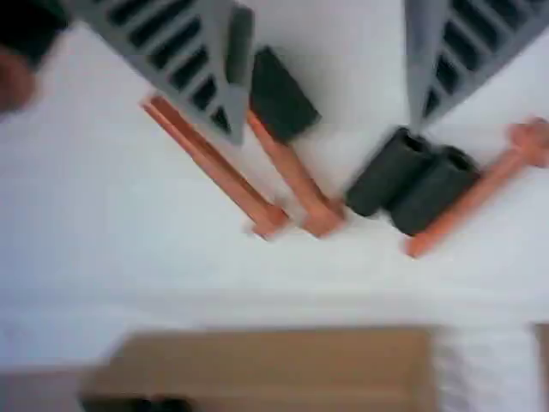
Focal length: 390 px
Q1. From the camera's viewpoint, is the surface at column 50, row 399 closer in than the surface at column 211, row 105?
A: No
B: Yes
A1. A

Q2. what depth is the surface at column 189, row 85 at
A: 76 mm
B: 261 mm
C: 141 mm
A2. A

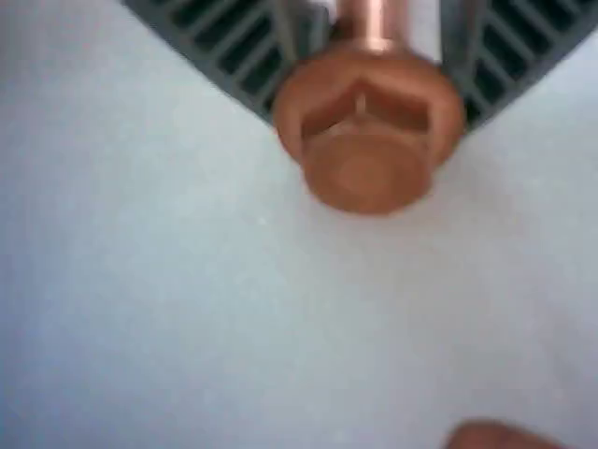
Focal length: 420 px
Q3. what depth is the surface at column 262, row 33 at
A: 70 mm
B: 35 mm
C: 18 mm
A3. A

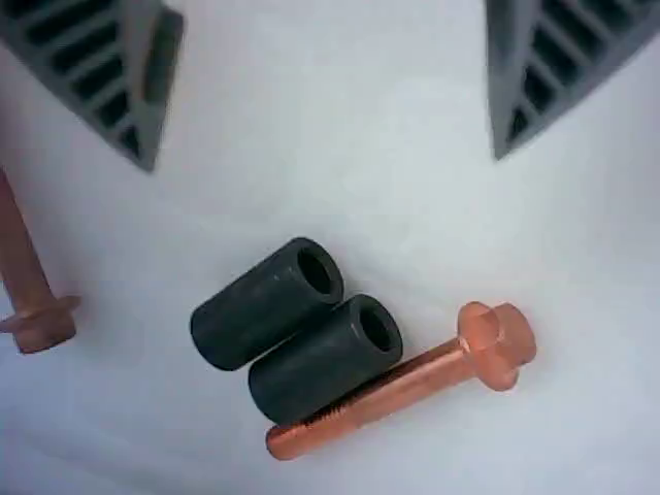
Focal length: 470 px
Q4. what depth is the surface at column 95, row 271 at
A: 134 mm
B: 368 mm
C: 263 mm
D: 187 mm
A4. D

